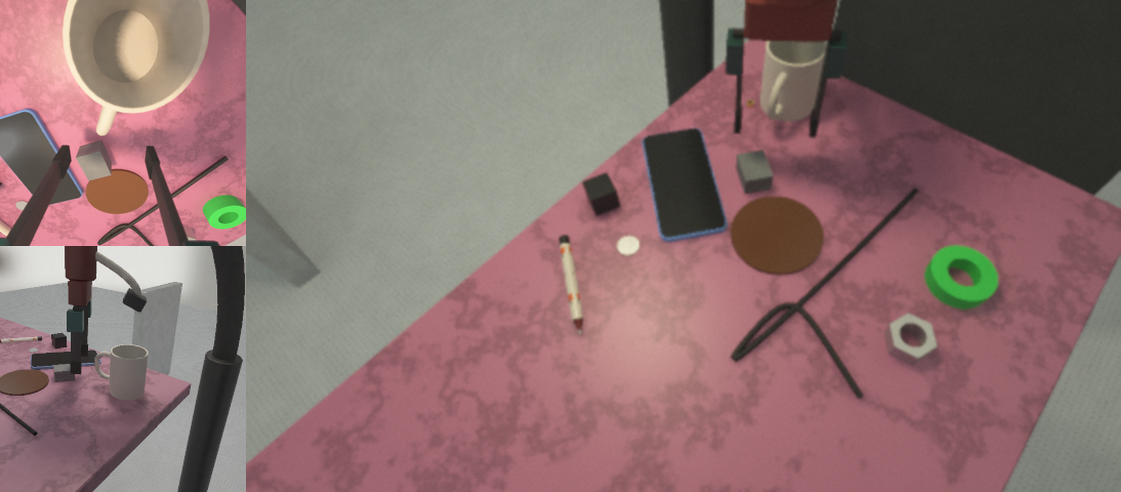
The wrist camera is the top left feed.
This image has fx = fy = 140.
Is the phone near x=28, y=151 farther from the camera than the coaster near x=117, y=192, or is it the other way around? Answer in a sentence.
That's the coaster.

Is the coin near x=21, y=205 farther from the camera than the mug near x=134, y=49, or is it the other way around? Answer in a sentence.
That's the coin.

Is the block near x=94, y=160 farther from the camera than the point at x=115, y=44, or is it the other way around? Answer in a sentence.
That's the block near x=94, y=160.

